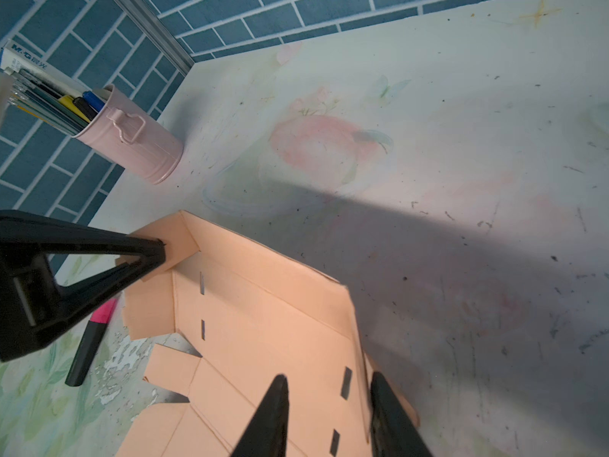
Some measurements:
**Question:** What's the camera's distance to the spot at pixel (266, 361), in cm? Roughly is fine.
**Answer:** In camera coordinates, the spot at pixel (266, 361) has a depth of 18 cm.

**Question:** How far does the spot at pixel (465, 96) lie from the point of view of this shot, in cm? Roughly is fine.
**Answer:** The spot at pixel (465, 96) is at a depth of 25 cm.

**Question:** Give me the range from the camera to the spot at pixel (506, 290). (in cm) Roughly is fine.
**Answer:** The distance between the lens and the spot at pixel (506, 290) is 17 cm.

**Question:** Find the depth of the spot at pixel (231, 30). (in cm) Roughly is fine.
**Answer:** The spot at pixel (231, 30) is at a depth of 53 cm.

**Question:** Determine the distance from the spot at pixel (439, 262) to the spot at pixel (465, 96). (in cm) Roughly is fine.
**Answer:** Measured in 3D, the distance from the spot at pixel (439, 262) to the spot at pixel (465, 96) is 16 cm.

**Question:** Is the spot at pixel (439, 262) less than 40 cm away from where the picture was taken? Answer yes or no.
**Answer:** Yes

